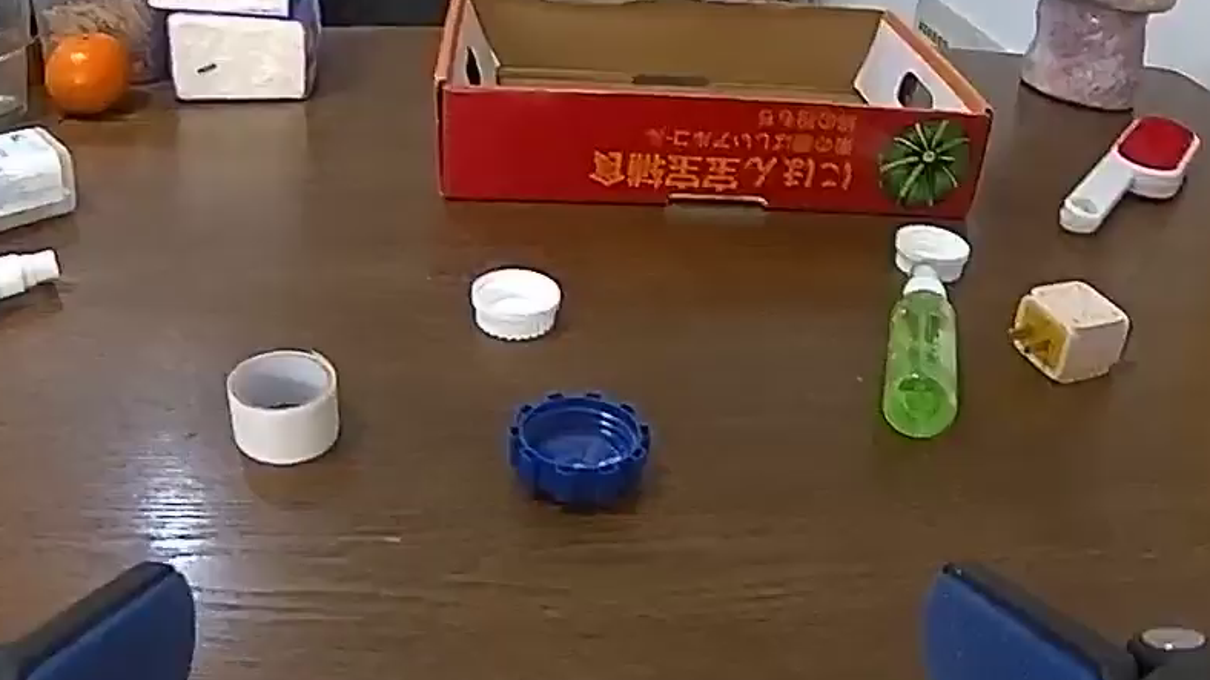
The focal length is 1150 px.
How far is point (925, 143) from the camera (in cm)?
65.0
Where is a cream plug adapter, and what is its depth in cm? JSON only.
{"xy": [1072, 330], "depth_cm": 50.6}
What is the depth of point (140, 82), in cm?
81.9
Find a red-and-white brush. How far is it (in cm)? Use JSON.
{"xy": [1130, 174], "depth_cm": 71.7}
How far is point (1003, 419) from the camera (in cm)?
49.5
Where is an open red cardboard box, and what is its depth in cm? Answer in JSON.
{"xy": [708, 161], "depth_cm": 65.3}
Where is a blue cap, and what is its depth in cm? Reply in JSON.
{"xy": [578, 450], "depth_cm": 44.8}
